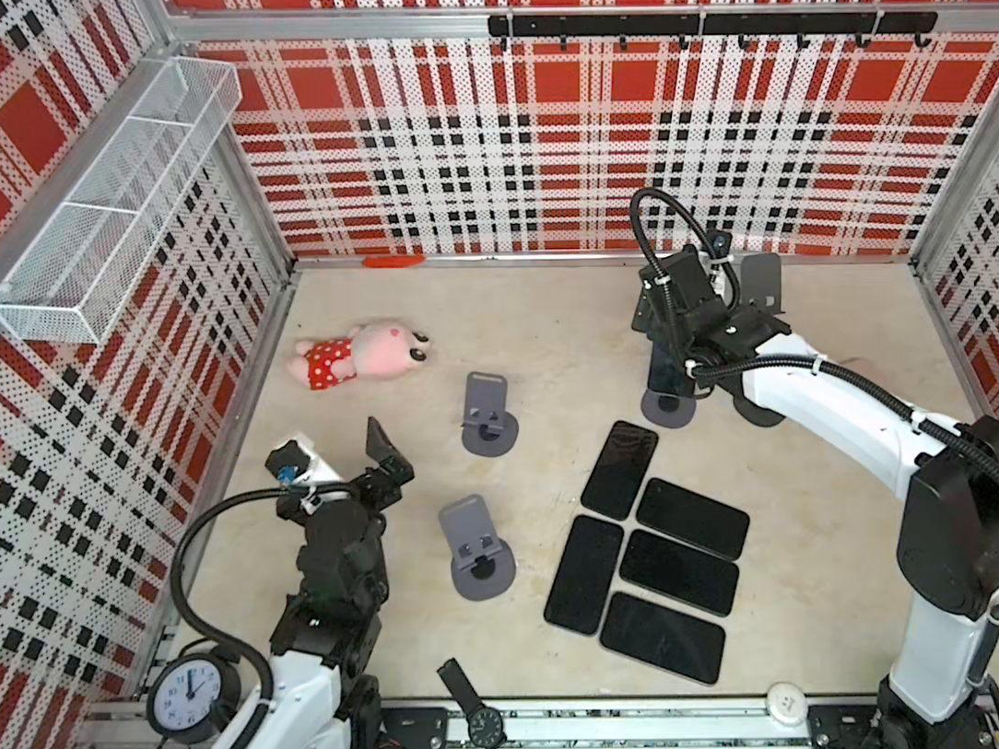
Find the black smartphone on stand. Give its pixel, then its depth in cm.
(687, 644), 81.9 cm
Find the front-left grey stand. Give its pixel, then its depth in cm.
(483, 562), 82.3 cm
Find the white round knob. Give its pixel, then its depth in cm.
(787, 704), 76.6 cm
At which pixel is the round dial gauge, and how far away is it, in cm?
(193, 696), 75.7 cm
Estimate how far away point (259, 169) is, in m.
1.117
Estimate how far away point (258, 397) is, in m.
1.063
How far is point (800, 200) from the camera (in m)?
1.204
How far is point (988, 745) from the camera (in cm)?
74.1
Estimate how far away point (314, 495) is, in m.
0.673
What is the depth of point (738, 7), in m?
0.924
